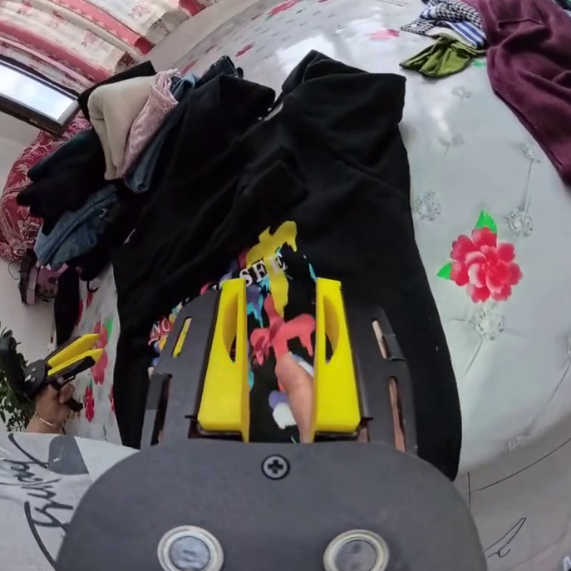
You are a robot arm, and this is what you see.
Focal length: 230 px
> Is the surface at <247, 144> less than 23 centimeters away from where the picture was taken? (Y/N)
N
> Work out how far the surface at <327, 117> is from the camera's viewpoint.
About 30.1 centimeters
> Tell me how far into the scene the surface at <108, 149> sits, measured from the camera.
About 54.0 centimeters
